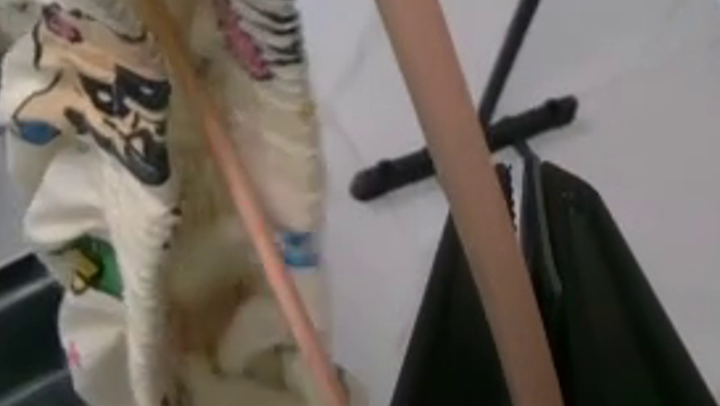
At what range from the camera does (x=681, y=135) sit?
139.9 centimetres

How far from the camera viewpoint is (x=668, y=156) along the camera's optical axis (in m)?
1.374

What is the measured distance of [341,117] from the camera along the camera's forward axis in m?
1.325

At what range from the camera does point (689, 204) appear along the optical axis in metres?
1.332

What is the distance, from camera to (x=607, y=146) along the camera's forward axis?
1367mm

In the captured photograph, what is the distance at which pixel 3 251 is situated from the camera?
0.952ft

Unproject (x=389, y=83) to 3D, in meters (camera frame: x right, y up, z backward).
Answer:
(0.049, 0.190, -1.362)

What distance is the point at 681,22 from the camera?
1.529 m

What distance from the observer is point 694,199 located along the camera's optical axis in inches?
52.72

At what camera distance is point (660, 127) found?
1400 millimetres

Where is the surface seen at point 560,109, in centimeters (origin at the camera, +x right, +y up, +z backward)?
(32.4, 15.1, -135.3)

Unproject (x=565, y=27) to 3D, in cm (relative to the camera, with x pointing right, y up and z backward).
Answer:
(36.5, 31.0, -148.4)
